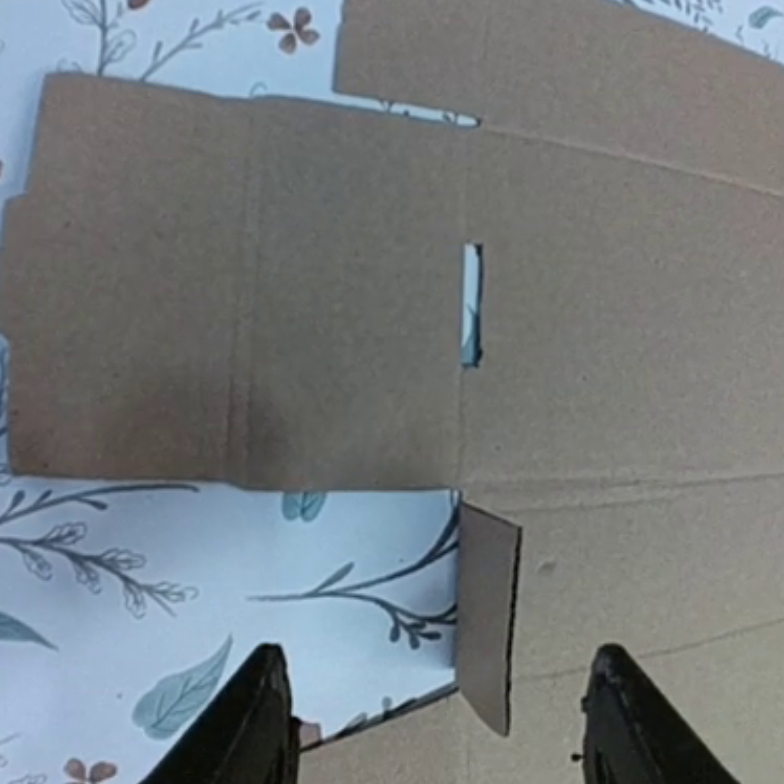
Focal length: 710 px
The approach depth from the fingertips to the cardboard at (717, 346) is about 11.9 cm.
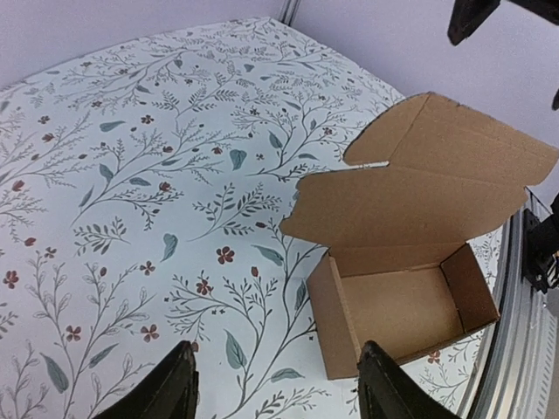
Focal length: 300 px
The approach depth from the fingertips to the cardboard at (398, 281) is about 16.3 cm.
